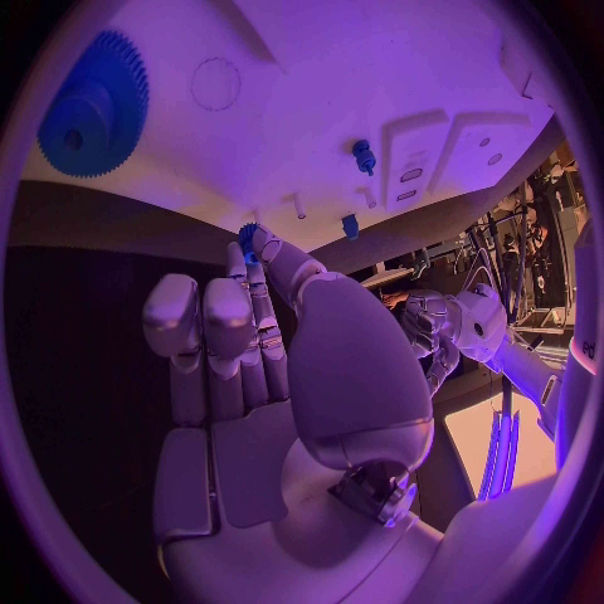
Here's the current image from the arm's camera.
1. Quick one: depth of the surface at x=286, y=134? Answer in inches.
Depth: 3.3 in.
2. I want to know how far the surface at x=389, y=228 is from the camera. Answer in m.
About 0.280 m.
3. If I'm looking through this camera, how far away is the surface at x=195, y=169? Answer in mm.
That's 86 mm.
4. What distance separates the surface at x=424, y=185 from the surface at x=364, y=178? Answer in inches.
About 3.2 in.
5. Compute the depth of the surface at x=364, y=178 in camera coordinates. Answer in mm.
Looks like 137 mm.
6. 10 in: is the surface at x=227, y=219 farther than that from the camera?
No
